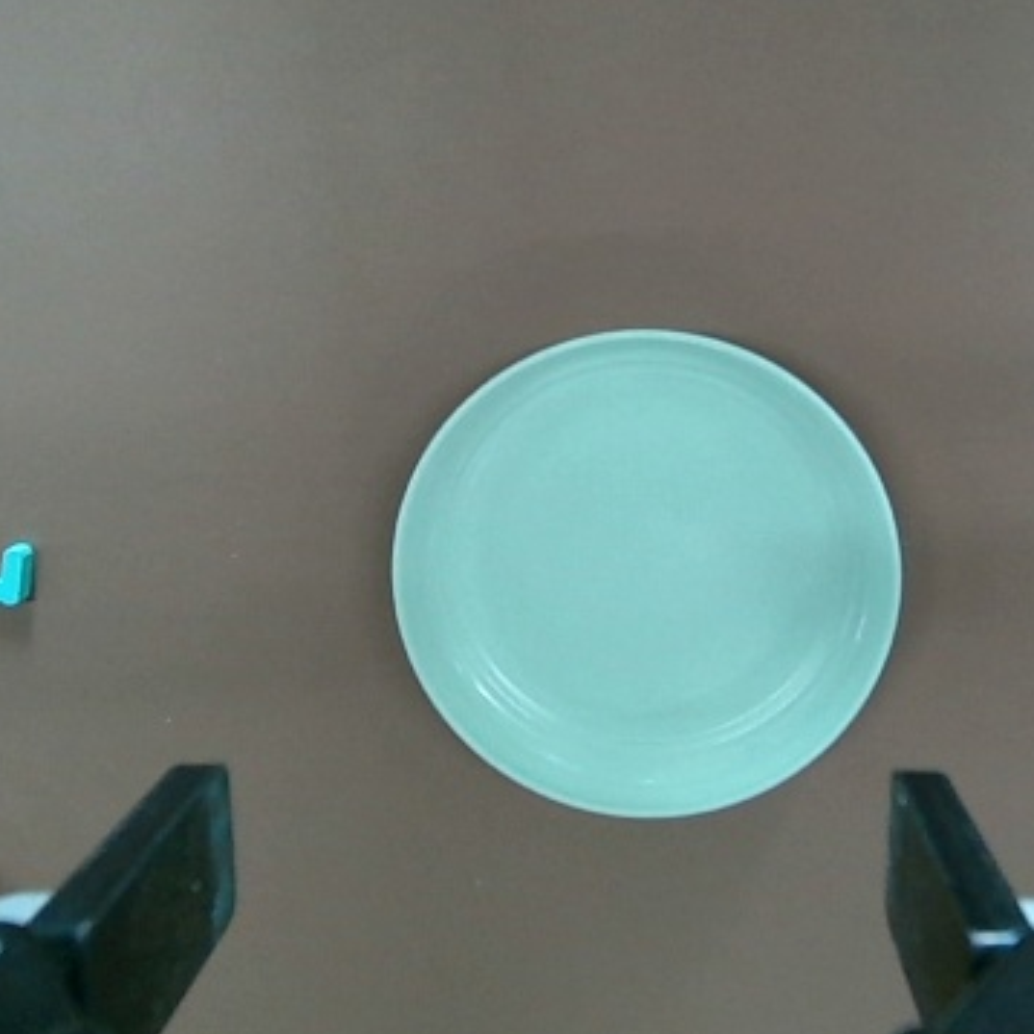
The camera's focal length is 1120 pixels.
Can I get the width of the green plate?
(A) 20 cm
(B) 11 cm
Answer: A
